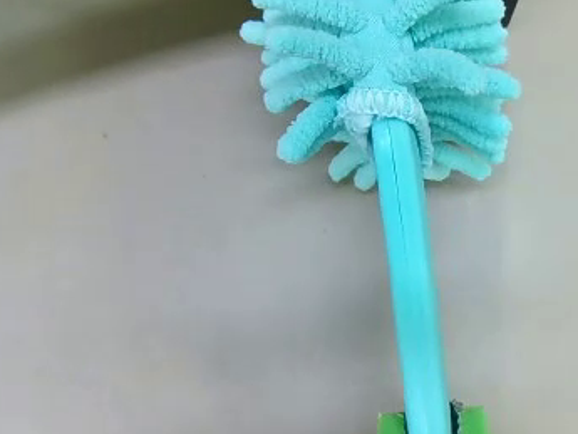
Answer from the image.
The vector from the surface at 555,211 to the teal duster near 382,10 has a length of 10.8 cm.
The vector from the surface at 443,242 to the surface at 81,408 has a length of 14.8 cm.
The vector from the surface at 329,396 to the surface at 205,29 has a length of 14.8 cm.
The vector from the surface at 428,24 to the surface at 335,242 has a length of 9.0 cm.
Of the pair the surface at 555,211 and the teal duster near 382,10, the one farther out is the surface at 555,211.
Comparing the surface at 428,24 with the surface at 205,29, the nearer to the camera is the surface at 428,24.
The distance from the camera to the surface at 335,242 is 21.4 cm.
